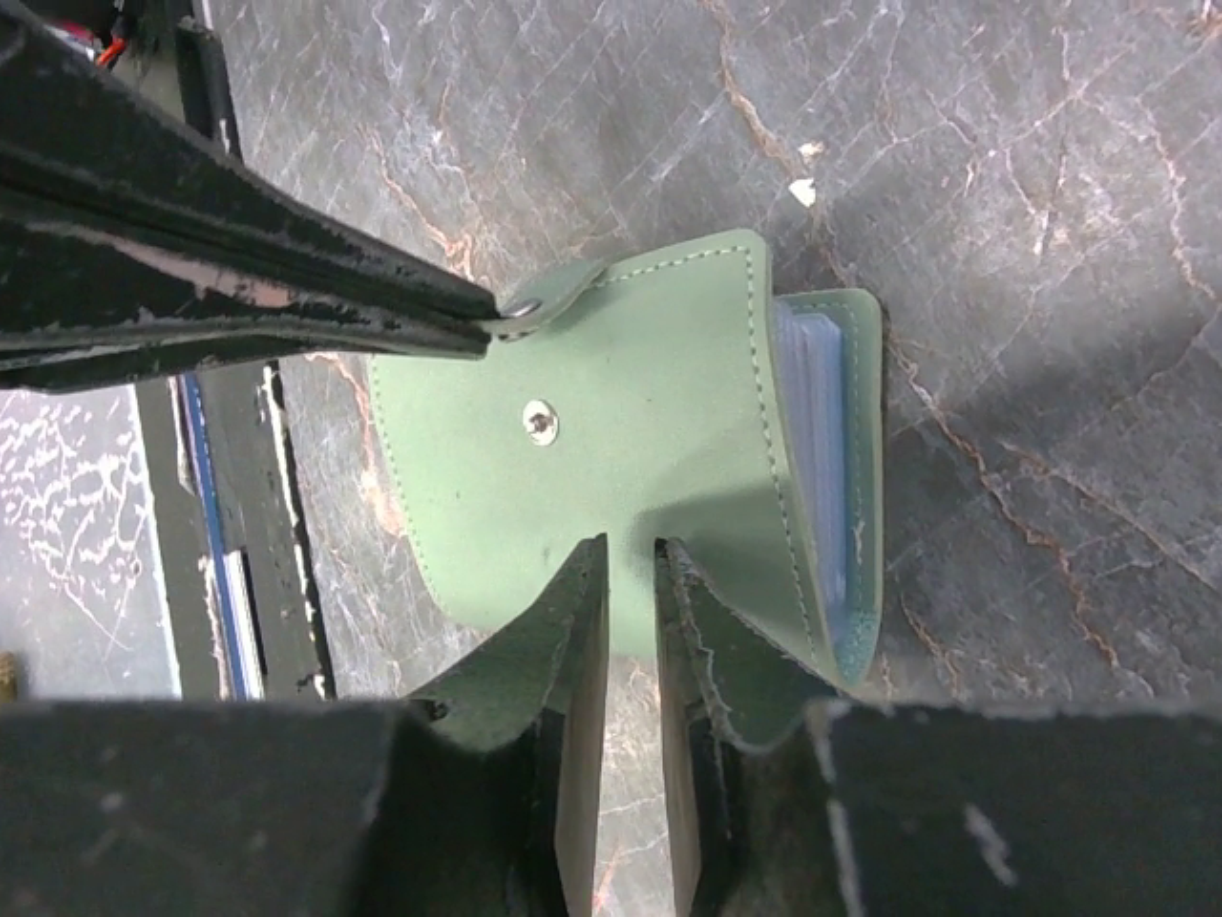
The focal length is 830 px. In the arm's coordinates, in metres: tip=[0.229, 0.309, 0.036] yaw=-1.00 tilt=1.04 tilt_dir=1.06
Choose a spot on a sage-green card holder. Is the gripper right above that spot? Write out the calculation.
Sage-green card holder: pixel (606, 430)
Spot straight below the gripper: (652, 550)
Gap right in the image ≈ -0.008 m
Gap up in the image ≈ 0.022 m
Image right, in the arm's axes = (cos(yaw), sin(yaw)) = (cos(-1.00), sin(-1.00)) = (0.540, -0.841)
Image up, in the arm's axes = (-sin(yaw), cos(yaw)) = (0.841, 0.540)
Move = gap right × image right + gap up × image up = -0.008 × (0.540, -0.841) + 0.022 × (0.841, 0.540) = (0.014, 0.019) m
Target = tip + move = (0.229, 0.309) + (0.014, 0.019) = (0.243, 0.328) m
Distance to move = √(0.014² + 0.019²) = 0.024 m
Lined up (within 0.02 m)? 0.024 ≥ 0.02, so no
